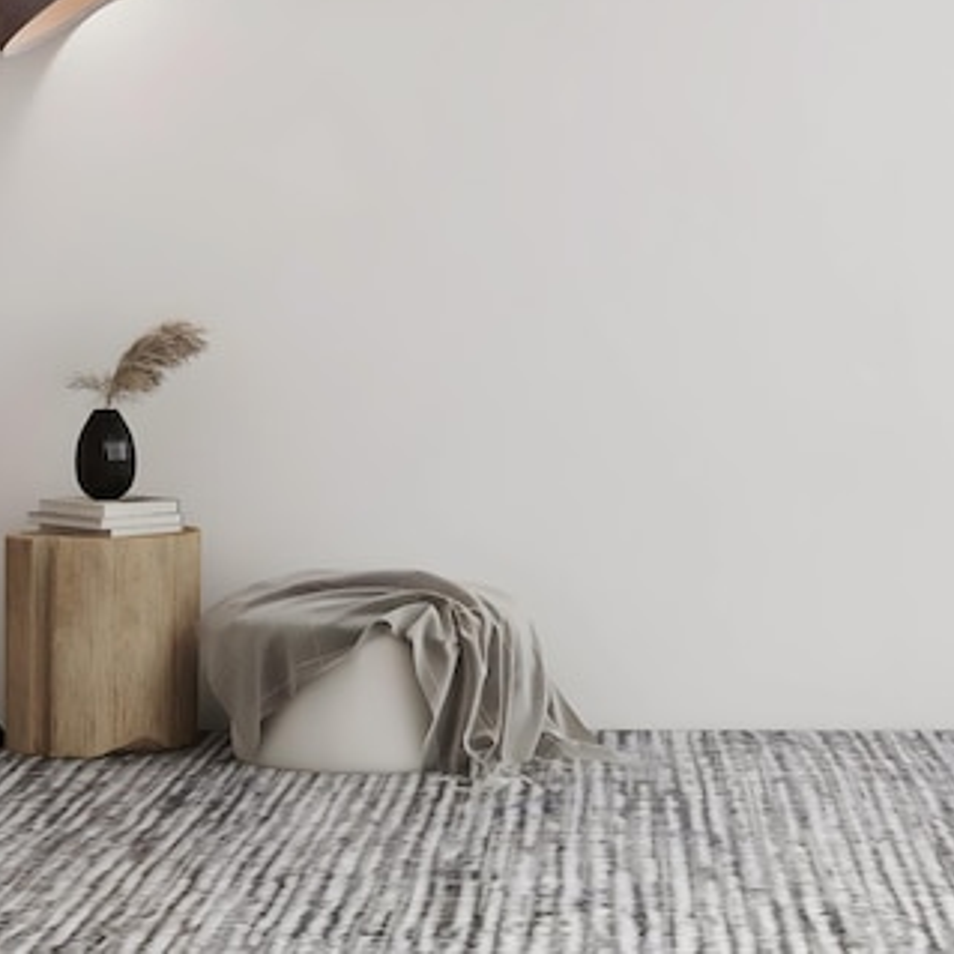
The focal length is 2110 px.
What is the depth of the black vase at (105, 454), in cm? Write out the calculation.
Edge pixels: (105, 407), (105, 501)
Actual span: about 18.2 cm
Apparent span = 501 - 407 = 94 px
Distance = focal length * actual span / apparent span = 2110 * 18.2 / 94 = 408.5 cm
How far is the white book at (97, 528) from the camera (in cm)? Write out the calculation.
Edge pixels: (30, 524), (184, 527)
Actual span: about 29.7 cm
Apparent span = sqrt((184 - 30)^2 + (527 - 524)^2) = 154 px
Distance = focal length * actual span / apparent span = 2110 * 29.7 / 154 = 406.9 cm
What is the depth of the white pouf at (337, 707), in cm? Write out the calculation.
Edge pixels: (266, 726), (428, 726)
Actual span: about 29.8 cm
Apparent span = 428 - 266 = 162 px
Distance = focal length * actual span / apparent span = 2110 * 29.8 / 162 = 388.1 cm
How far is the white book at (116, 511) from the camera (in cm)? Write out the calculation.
Edge pixels: (34, 511), (180, 509)
Actual span: about 28.0 cm
Apparent span = sqrt((180 - 34)^2 + (511 - 509)^2) = 146 px
Distance = focal length * actual span / apparent span = 2110 * 28.0 / 146 = 404.7 cm
